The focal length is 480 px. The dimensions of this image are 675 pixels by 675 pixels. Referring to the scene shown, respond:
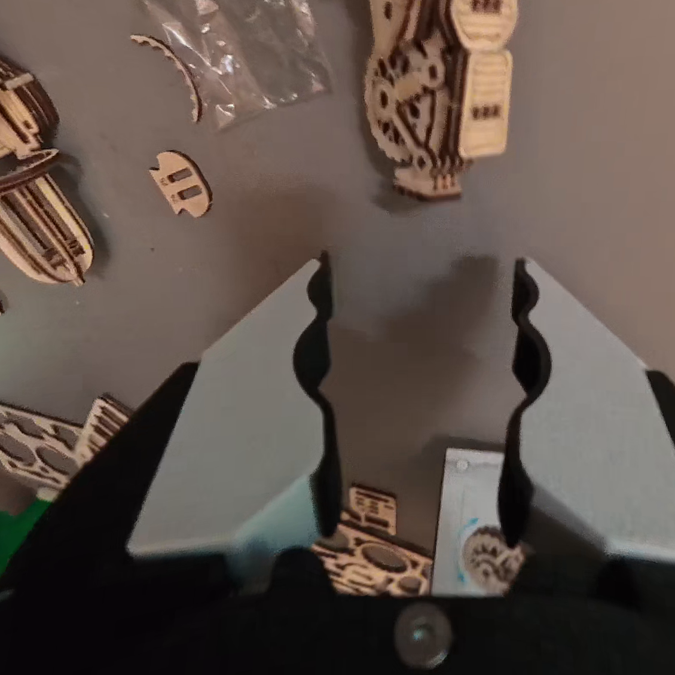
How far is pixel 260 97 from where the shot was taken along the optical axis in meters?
0.17

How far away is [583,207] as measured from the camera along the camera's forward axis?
0.14m

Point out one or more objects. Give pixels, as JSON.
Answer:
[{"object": "clear plastic bag", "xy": [223, 2]}]

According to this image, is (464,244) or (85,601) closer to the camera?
(85,601)

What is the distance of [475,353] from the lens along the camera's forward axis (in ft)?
0.65

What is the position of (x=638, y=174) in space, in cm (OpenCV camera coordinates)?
(9.3, -5.0, 13.0)

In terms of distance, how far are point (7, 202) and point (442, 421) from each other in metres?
0.20

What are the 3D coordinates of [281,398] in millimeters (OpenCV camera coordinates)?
(-9, 10, 88)

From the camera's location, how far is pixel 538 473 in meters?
0.07

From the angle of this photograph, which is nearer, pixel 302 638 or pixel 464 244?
pixel 302 638

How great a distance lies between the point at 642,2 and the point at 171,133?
0.550 ft

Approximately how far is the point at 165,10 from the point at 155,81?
1.02 inches

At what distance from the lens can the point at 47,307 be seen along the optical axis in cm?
30.5

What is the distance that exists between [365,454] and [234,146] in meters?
0.17

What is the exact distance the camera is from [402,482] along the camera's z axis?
0.893 ft

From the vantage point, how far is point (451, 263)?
0.18m

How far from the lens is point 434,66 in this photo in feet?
0.35
